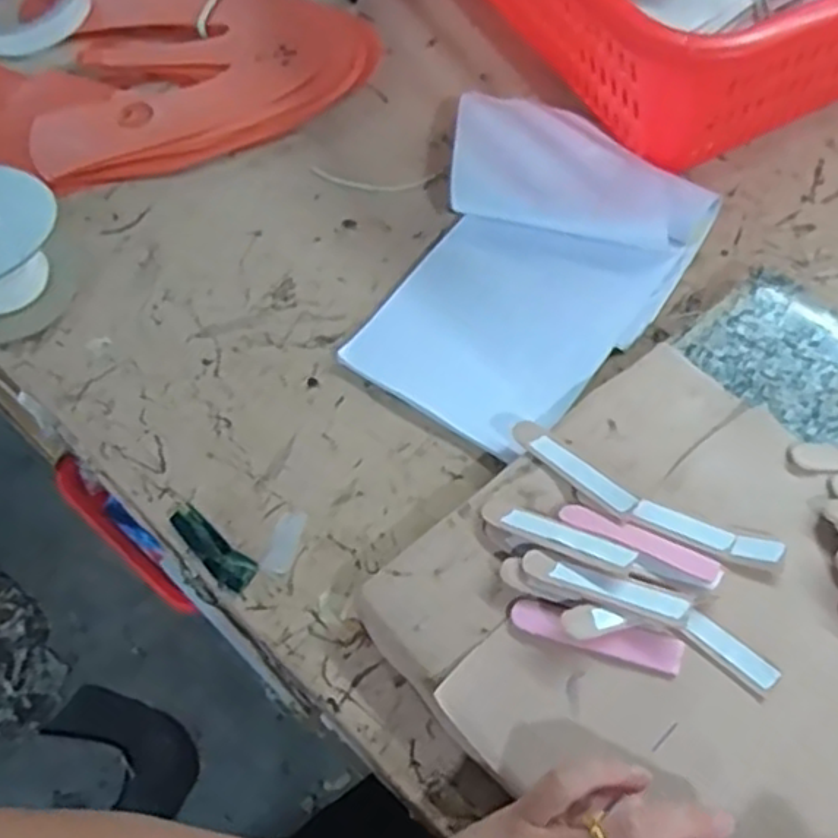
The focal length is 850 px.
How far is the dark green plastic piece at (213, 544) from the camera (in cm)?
43.1
